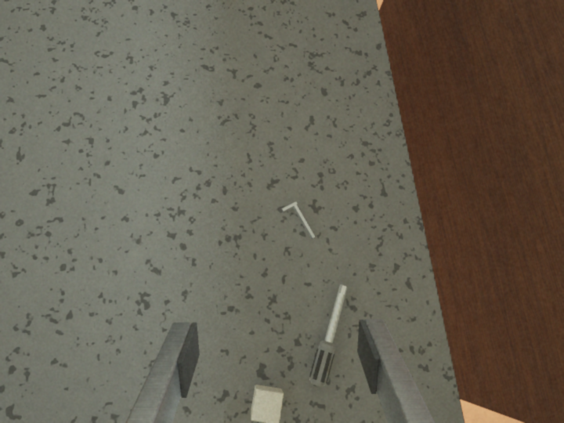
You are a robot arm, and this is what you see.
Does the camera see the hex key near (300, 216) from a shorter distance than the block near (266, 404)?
No.

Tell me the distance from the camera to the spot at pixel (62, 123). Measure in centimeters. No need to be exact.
Maybe 45 centimeters.

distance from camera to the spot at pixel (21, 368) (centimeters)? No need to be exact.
Around 37 centimeters.

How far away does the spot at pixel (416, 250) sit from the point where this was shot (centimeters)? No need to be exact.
It's 44 centimeters away.

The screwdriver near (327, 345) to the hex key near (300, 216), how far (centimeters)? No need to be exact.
Best guess: 15 centimeters.

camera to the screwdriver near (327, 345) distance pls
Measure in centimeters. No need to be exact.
38 centimeters.

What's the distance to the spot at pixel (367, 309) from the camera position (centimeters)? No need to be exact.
The depth is 42 centimeters.

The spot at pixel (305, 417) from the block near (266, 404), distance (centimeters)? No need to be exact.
Straight line: 5 centimeters.

